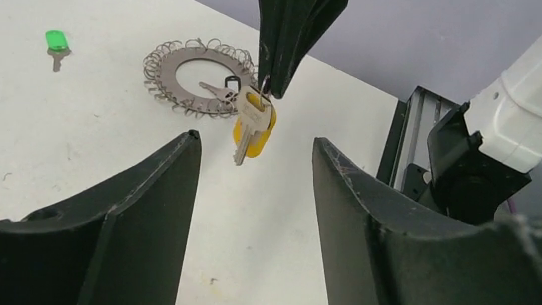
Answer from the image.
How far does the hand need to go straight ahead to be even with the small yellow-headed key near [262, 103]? 47 mm.
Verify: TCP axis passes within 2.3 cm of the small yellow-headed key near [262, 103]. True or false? False.
